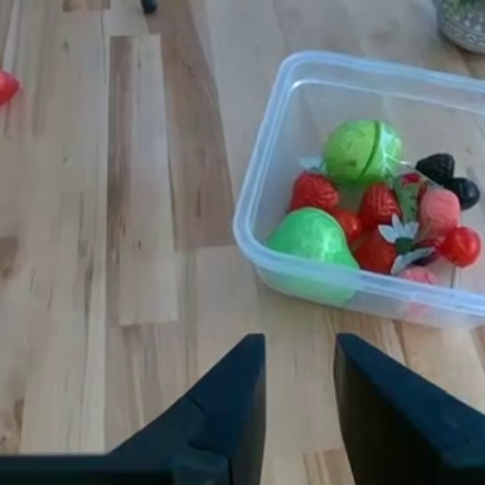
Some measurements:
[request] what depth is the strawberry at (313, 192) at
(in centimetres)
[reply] 32.0 cm
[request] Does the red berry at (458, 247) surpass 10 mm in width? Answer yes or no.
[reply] Yes
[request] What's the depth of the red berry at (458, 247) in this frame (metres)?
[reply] 0.309 m
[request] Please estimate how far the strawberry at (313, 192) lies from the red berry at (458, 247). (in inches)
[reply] 3.9 in
